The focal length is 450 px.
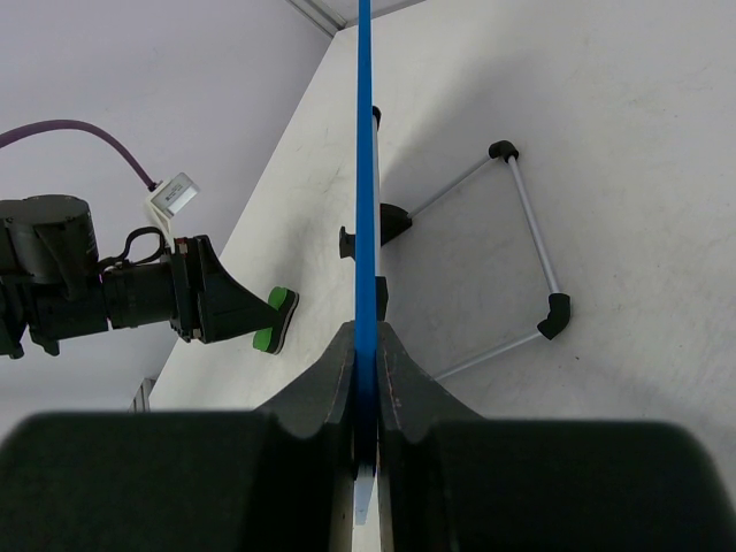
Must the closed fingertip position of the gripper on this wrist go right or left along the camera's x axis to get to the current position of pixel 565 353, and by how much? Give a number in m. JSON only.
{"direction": "right", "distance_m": 0.106}

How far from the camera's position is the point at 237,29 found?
2.315ft

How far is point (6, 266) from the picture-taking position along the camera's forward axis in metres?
0.34

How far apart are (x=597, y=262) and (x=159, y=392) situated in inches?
28.30

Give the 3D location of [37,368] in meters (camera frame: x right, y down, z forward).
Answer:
(-0.550, 0.143, 0.736)

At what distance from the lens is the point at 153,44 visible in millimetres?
660

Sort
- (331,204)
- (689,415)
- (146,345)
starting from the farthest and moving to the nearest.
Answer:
1. (146,345)
2. (331,204)
3. (689,415)

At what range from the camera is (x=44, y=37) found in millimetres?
600

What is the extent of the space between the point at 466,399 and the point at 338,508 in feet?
0.74

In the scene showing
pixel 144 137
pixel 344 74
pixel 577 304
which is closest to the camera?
pixel 577 304

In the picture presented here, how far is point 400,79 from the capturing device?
1.645 feet

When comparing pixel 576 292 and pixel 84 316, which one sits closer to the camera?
pixel 576 292

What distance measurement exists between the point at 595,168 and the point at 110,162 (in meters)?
0.69

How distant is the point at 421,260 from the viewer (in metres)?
0.36

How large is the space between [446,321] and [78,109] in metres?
0.64

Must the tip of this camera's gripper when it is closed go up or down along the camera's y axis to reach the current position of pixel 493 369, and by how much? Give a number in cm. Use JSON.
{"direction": "down", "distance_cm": 3.5}

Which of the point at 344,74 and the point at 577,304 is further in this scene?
the point at 344,74

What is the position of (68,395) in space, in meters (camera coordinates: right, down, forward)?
(-0.525, 0.197, 0.775)

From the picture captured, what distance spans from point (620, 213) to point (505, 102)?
0.500 feet

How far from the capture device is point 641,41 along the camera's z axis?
0.906 ft

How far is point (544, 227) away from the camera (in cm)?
27.9

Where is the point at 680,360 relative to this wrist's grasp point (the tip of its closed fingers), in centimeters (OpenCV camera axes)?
(14.0, 1.7, 4.8)

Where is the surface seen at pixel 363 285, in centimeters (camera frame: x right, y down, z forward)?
(-0.1, 0.1, 12.6)

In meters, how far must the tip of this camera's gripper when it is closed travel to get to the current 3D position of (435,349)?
0.17

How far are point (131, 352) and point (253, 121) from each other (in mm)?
464

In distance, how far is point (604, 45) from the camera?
0.30 m

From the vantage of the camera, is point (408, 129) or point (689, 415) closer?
point (689, 415)
